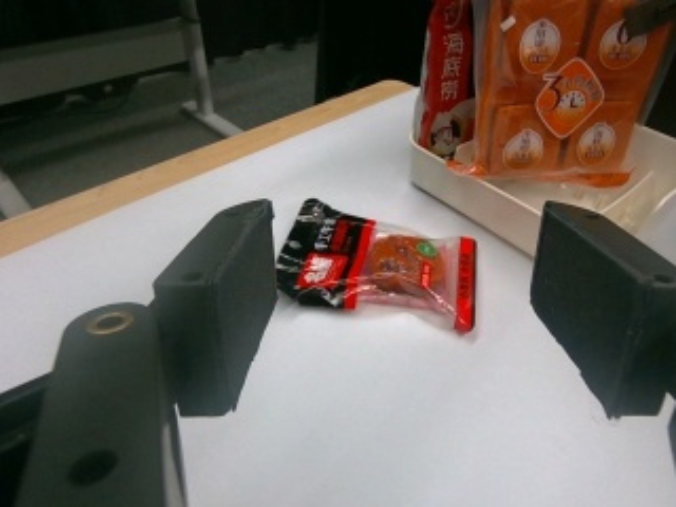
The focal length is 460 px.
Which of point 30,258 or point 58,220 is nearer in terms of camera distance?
point 30,258

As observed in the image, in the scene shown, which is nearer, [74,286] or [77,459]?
[77,459]

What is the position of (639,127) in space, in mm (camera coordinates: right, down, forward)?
(271, -114, 389)

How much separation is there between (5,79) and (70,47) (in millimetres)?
212

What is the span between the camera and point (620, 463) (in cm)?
25.8

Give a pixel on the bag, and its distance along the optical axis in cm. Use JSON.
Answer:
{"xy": [552, 87], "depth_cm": 35.0}

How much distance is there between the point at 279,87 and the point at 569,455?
2230mm

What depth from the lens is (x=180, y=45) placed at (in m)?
1.769

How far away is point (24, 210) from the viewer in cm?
143.9

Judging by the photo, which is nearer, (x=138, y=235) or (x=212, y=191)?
(x=138, y=235)

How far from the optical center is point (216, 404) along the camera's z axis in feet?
0.267

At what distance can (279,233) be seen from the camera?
0.408m

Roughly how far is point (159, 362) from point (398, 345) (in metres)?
0.268

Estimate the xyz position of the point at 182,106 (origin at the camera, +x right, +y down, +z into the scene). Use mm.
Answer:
(-651, -622, 2000)

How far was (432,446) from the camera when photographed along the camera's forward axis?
26.6cm

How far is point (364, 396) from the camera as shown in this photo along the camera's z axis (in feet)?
0.953

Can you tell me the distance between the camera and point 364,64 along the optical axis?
1.561 metres

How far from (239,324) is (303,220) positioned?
0.316m
